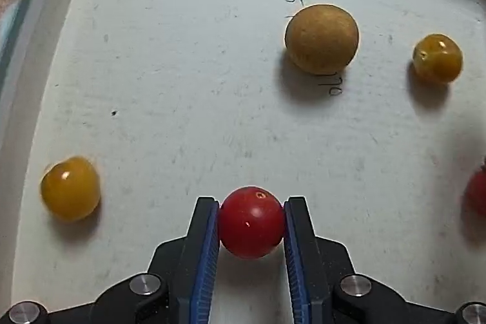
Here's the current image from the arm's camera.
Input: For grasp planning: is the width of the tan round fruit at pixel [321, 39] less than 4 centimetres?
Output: yep
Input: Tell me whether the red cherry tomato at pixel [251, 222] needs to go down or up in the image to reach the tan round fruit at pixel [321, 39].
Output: up
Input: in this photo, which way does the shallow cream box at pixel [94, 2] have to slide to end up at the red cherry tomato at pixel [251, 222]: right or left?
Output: right
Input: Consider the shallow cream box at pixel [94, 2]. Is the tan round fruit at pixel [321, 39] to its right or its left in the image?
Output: right
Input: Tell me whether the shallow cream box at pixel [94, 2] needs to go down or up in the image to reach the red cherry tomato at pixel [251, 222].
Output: down
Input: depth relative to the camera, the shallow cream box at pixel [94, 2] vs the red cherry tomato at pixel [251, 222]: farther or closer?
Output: farther
